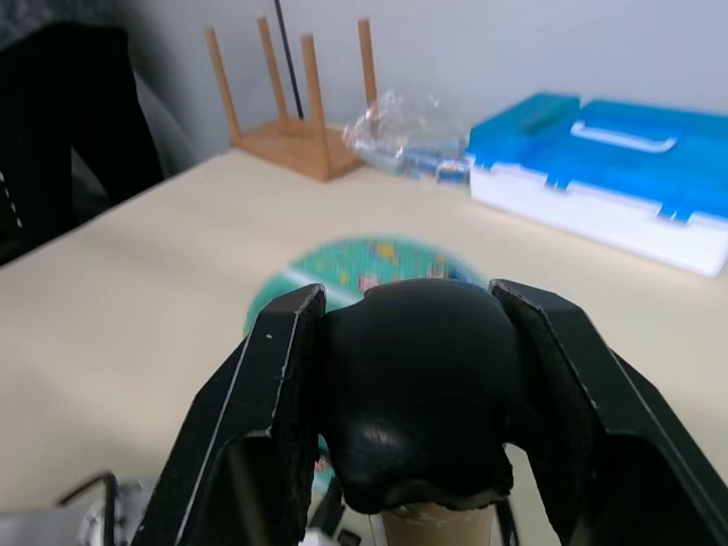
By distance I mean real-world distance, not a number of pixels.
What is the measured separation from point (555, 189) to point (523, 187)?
0.039 metres

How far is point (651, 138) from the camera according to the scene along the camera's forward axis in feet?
1.567

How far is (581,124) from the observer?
0.528 metres

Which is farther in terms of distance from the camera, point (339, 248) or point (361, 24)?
point (361, 24)

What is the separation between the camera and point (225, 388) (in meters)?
0.064

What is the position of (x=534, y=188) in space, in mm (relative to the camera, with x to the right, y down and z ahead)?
(196, -94, 515)

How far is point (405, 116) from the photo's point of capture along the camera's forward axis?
2.284ft

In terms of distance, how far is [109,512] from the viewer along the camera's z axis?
0.723 feet

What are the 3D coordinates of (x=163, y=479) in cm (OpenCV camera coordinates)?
(-2.6, 2.7, 5.6)

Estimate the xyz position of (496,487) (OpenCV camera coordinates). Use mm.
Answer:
(19, 32, 64)

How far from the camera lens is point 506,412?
68mm

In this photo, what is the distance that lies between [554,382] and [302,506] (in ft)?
0.145

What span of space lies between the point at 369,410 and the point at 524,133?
54.5 centimetres

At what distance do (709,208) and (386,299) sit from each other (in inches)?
17.23

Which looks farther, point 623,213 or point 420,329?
point 623,213

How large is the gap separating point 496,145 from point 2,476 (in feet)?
1.915

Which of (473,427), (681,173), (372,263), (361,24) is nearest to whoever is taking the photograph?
(473,427)

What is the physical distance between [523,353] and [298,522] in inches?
1.78

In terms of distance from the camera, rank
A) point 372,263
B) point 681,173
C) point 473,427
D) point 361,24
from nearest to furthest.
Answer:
point 473,427 → point 372,263 → point 681,173 → point 361,24

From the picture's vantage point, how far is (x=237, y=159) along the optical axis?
819 mm

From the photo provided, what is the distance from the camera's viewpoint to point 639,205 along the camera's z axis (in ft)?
1.441

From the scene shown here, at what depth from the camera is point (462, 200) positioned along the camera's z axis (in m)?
0.596
